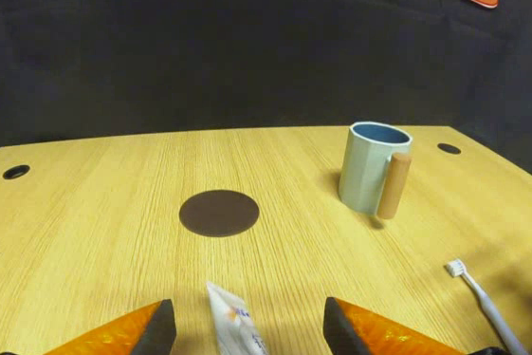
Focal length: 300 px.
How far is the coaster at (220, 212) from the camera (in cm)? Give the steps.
Actual size ≈ 9.6 cm
Edge pixels: (178, 214), (259, 214)
Apparent size = 259 - 178 = 81 px
Distance from the camera = focal length × actual size / apparent size = 300 × 9.6 / 81 = 35.6 cm
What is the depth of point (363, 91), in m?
0.591
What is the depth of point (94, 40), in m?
0.450
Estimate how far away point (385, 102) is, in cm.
60.9
